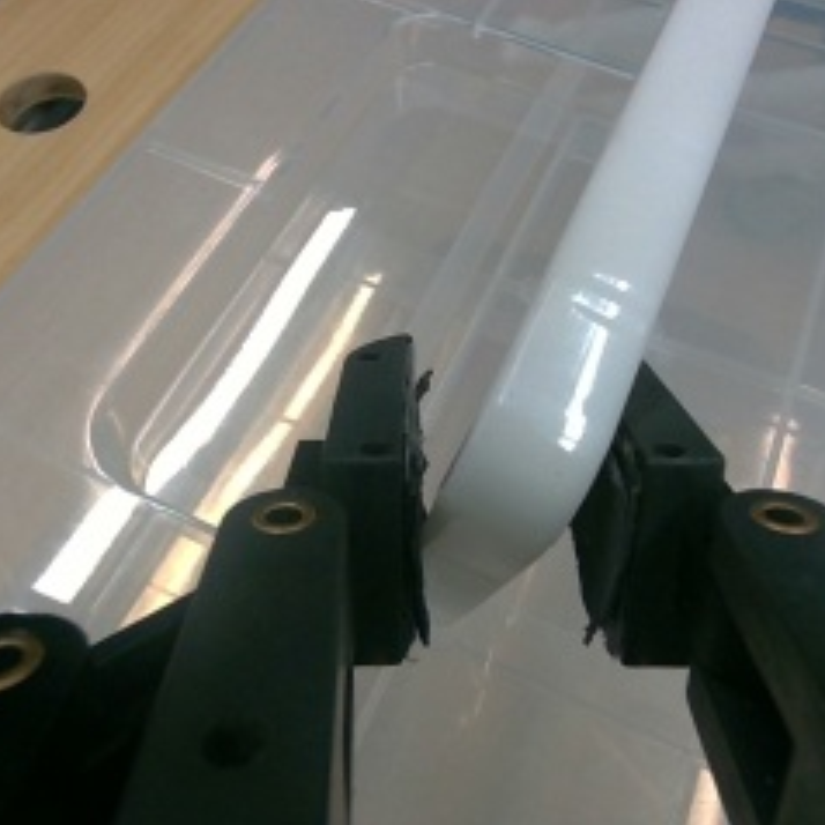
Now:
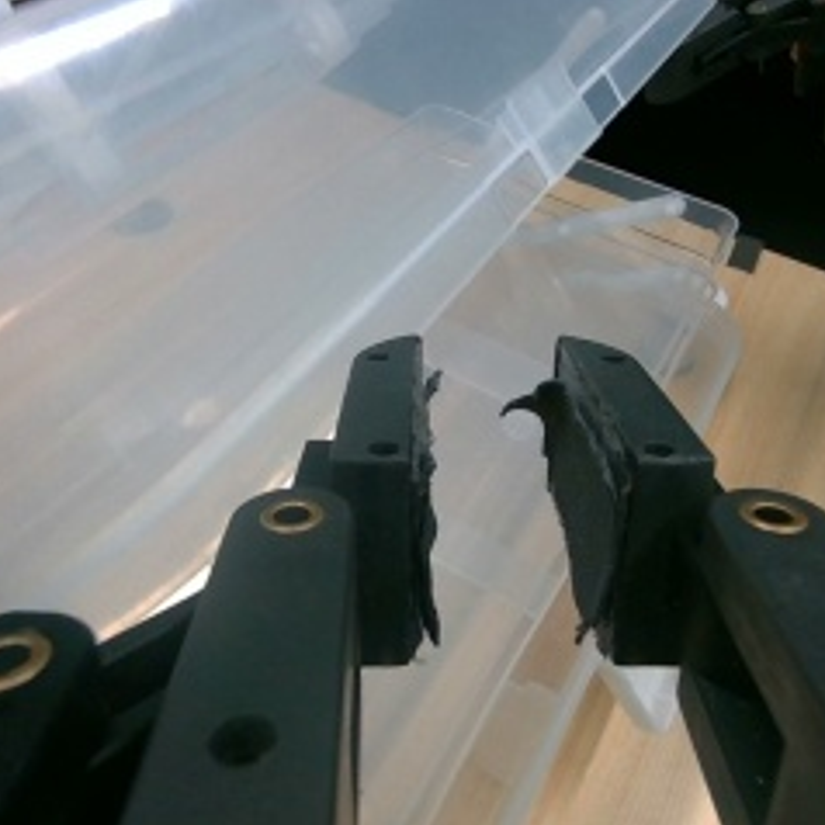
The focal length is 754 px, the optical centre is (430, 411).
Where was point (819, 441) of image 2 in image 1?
out of view
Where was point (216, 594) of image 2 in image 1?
on the gripper
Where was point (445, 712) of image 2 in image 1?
[565, 753]
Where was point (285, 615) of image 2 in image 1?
on the gripper
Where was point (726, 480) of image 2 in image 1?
out of view
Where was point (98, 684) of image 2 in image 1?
on the gripper
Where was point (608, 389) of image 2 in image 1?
on the gripper
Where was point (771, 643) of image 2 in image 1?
on the gripper
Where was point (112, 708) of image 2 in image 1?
on the gripper
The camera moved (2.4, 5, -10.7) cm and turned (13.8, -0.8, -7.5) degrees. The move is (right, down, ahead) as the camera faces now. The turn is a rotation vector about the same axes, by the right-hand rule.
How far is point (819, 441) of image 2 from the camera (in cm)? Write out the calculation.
In image 1: out of view, so can't triangulate
Depth by eye ≈ 45.4 cm
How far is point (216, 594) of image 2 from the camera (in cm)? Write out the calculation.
In image 1: it moves with the camera, so can't triangulate
Depth by eye ≈ 6.4 cm
